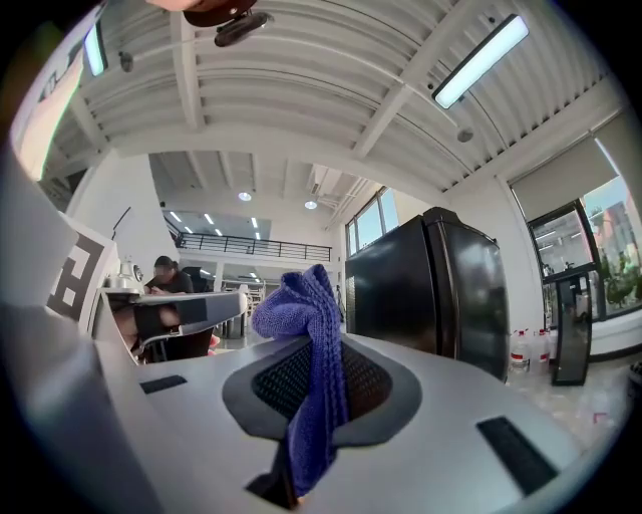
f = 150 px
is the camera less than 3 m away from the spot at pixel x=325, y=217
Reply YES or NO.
NO

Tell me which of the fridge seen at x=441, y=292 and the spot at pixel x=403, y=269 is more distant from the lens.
spot at pixel x=403, y=269

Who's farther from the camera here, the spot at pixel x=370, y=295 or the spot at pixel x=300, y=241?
spot at pixel x=300, y=241

